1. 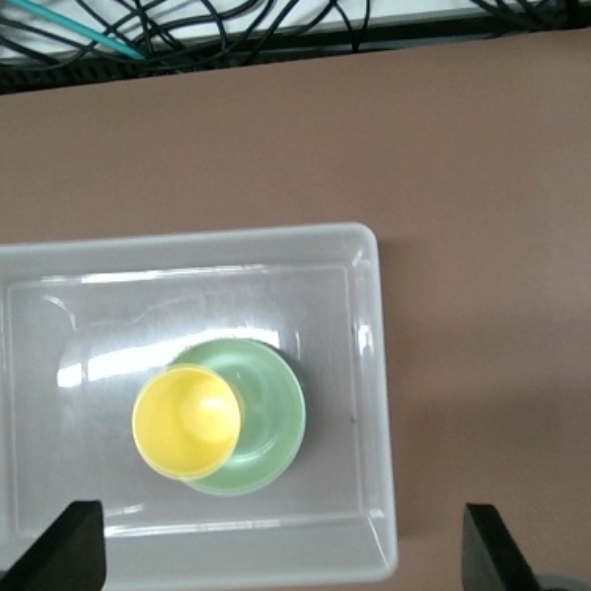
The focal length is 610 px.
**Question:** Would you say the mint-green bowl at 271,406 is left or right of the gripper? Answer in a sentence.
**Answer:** I'm going with left.

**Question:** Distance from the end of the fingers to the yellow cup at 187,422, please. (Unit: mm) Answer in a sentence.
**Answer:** I'd put it at 270 millimeters.

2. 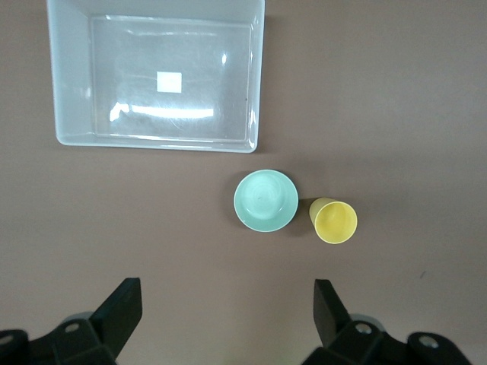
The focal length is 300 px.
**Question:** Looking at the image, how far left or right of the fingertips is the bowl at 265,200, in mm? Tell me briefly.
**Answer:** 50 millimeters right, roughly.

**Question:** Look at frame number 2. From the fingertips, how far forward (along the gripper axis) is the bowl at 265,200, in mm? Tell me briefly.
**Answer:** 430 millimeters ahead.

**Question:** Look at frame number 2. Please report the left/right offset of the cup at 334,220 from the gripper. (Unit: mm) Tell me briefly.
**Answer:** Just about 181 millimeters right.

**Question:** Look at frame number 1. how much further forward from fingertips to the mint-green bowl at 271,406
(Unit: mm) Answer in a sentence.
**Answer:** I'd say 299 millimeters.

